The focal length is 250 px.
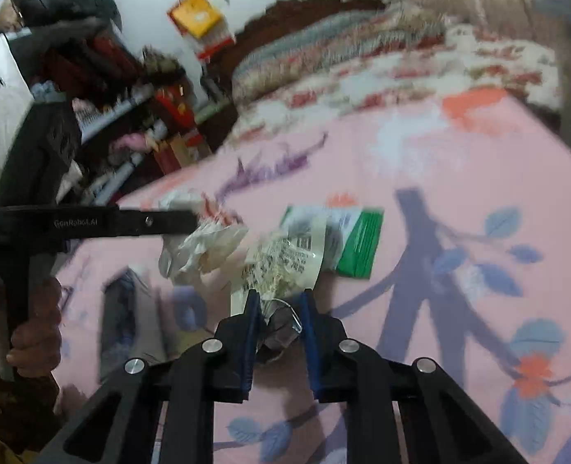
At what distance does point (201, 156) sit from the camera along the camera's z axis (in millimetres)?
2004

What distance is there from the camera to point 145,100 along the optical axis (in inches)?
65.30

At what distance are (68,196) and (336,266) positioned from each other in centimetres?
144.1

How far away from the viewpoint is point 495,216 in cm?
14.2

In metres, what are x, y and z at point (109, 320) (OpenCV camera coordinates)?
(-0.145, 0.072, 0.164)

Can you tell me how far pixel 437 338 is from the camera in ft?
0.368

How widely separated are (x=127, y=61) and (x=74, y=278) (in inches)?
70.93

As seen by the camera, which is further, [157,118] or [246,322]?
[157,118]

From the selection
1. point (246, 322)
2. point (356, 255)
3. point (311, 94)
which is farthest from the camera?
point (311, 94)

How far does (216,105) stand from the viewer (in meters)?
1.773

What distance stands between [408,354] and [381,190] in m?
0.148

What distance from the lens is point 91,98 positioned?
1.155m

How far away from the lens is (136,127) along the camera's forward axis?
165.3 cm

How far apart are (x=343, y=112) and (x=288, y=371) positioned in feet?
2.009

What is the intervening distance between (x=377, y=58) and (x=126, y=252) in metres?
1.310

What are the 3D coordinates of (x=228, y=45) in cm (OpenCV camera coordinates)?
(-48.3, -163.2, 173.8)

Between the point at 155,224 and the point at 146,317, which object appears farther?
the point at 146,317

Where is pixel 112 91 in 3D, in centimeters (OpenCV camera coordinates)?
(-123.9, -102.9, 130.3)

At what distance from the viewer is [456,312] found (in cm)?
11.6

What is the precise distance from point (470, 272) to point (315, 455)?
14.0 cm

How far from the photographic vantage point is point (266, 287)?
14.1 cm

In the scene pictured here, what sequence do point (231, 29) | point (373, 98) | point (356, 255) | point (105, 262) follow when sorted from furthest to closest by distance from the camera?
1. point (231, 29)
2. point (373, 98)
3. point (105, 262)
4. point (356, 255)

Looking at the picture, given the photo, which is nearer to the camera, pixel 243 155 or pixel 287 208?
pixel 287 208
